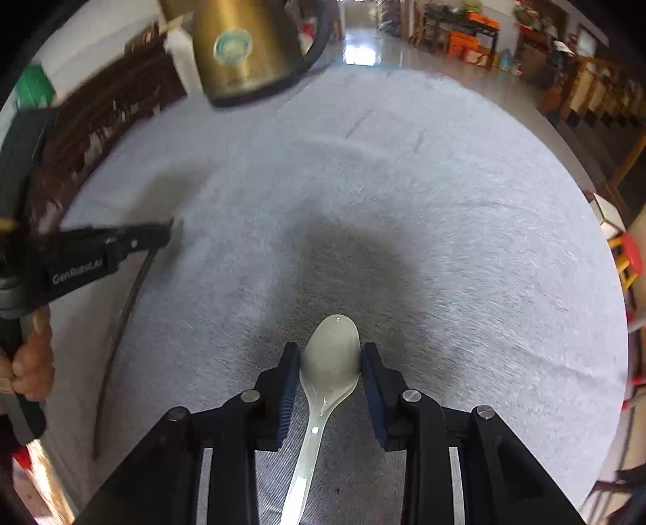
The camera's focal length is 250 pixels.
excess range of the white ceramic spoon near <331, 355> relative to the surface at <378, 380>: 0.038 meters
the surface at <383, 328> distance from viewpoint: 0.140 meters
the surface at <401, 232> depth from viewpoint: 0.164 meters
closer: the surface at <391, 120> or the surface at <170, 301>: The surface at <170, 301>
